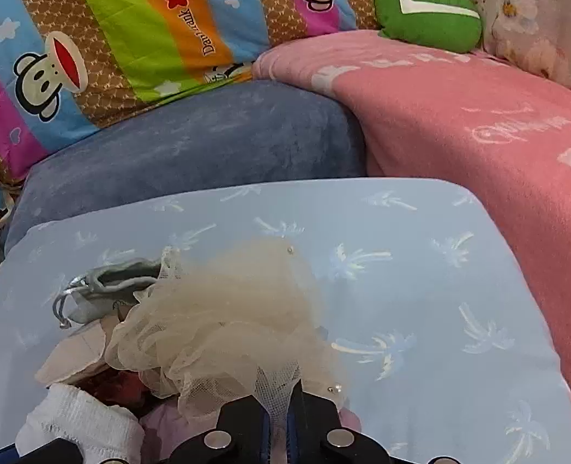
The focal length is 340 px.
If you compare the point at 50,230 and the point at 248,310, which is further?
the point at 50,230

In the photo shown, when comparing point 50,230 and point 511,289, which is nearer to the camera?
point 511,289

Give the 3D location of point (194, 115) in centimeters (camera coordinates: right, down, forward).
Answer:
(-20.1, -27.2, 72.2)

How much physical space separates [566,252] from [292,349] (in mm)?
329

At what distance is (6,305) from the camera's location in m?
0.31

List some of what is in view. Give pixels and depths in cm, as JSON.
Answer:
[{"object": "cream netting", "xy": [223, 330], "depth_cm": 11.9}]

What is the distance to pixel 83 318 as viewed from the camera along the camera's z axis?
191 mm

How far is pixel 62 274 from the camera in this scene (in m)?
0.33

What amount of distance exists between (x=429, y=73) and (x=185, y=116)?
535 millimetres

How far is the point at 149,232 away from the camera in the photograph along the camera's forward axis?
1.178 feet

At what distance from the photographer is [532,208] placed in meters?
0.30

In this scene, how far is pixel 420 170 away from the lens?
0.48 m

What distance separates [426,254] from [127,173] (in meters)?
0.48

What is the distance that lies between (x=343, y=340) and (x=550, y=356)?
0.17m

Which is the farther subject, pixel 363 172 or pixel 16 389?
pixel 363 172

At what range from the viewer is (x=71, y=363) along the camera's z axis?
176 mm

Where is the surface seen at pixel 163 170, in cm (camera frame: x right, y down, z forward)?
(-20.3, -11.0, 54.3)

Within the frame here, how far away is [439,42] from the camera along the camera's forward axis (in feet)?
2.83
